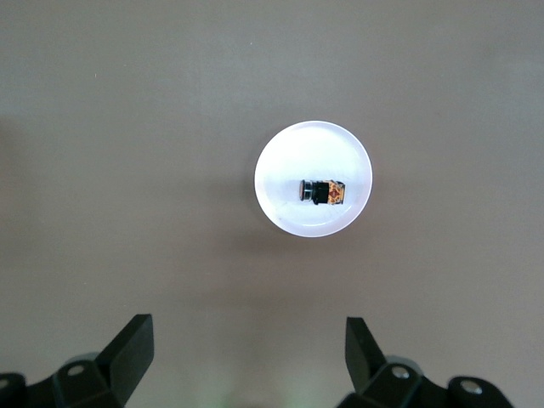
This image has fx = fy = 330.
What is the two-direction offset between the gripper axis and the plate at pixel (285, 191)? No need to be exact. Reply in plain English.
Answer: Move the gripper 32 millimeters to the right and 38 millimeters up.
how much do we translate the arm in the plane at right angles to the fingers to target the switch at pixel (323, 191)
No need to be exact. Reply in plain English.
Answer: Roughly 90 millimeters to the right and 40 millimeters up.
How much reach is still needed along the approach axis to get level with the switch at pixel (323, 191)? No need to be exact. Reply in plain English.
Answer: Still 354 millimeters.
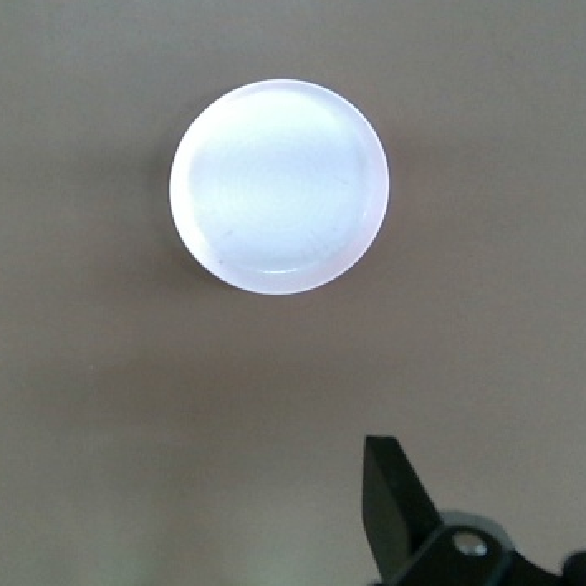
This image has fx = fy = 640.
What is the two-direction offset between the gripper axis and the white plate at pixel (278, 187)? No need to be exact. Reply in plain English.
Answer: Move the gripper 62 millimeters to the right and 40 millimeters up.
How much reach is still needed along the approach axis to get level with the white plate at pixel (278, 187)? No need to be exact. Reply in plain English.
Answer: Still 399 millimeters.
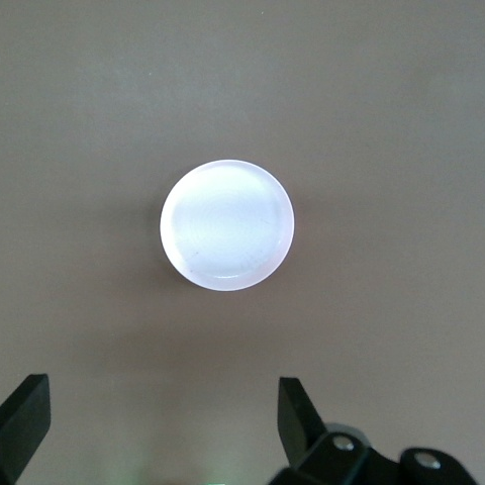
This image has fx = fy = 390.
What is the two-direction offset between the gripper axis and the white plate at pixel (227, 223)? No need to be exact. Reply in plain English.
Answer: Move the gripper 63 millimeters to the right and 43 millimeters up.
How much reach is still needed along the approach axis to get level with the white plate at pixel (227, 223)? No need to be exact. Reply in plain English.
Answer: Still 398 millimeters.
